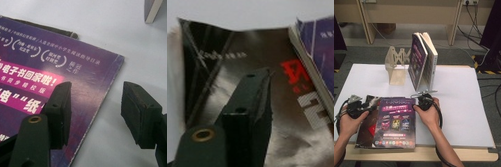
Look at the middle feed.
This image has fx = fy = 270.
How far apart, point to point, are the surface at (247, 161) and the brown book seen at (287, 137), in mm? About 74mm, straight-line.
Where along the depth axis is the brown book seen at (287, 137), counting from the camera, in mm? 148mm, roughly.
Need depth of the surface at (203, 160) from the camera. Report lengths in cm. About 6cm from the camera.
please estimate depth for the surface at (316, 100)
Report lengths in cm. 16cm, roughly.
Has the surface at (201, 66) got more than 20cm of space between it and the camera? no
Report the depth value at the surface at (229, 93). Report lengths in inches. Approximately 6in.
